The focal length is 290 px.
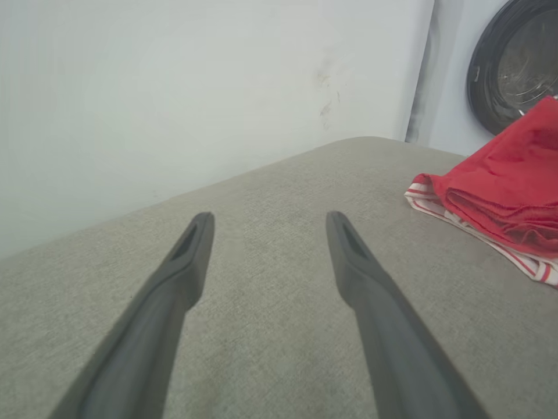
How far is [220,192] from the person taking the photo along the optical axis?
0.38 meters

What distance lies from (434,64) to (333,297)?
109.2 centimetres

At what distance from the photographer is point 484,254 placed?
0.862 feet

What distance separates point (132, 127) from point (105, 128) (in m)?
0.04

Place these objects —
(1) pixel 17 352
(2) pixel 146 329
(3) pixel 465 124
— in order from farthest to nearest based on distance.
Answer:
(3) pixel 465 124, (1) pixel 17 352, (2) pixel 146 329

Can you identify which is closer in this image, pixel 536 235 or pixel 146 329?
pixel 146 329

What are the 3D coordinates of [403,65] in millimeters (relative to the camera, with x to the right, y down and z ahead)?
(419, -488, 934)

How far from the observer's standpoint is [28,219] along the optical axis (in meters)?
0.42

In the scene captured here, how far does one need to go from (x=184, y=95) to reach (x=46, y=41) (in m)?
0.20

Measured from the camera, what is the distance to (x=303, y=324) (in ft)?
0.66

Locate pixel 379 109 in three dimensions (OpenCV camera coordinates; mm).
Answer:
(338, -338, 945)

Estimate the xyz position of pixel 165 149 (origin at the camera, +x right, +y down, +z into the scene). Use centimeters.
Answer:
(-20.9, -11.1, 51.8)

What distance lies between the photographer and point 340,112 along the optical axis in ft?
2.67

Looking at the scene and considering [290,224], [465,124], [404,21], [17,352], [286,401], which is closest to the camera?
[286,401]

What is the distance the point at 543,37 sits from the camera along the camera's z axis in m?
0.81

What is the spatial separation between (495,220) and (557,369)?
5.62 inches

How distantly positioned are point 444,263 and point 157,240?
0.27m

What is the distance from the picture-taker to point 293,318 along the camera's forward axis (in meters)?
0.20

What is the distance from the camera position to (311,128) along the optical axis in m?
0.76

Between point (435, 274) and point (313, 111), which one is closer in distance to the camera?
point (435, 274)

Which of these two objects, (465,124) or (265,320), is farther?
(465,124)

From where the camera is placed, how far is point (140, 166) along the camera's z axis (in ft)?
1.64

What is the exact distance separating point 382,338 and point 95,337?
207 mm
